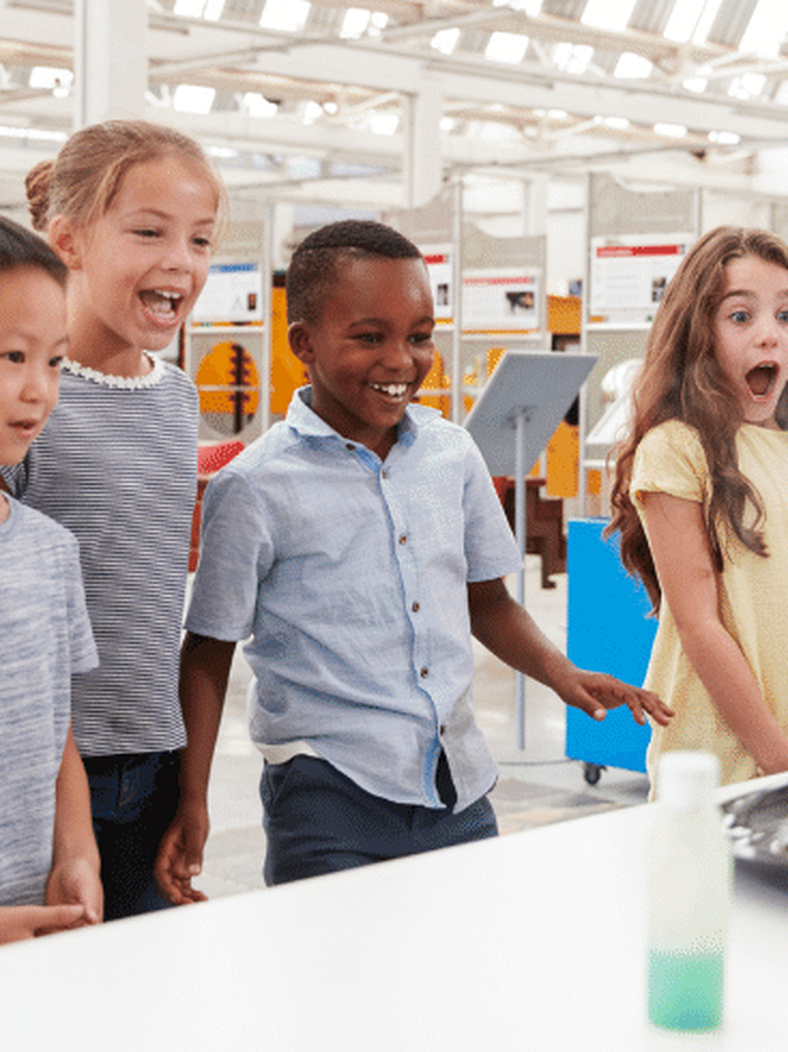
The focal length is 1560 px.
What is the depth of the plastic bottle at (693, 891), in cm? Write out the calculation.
Edges: (692, 750), (686, 1031)
Physical span ≈ 15.2 cm
Span in pixels = √((692 - 686)² + (1031 - 750)²) = 281 px
Depth = focal length × physical span / span in pixels = 1560 × 15.2 / 281 = 84.4 cm
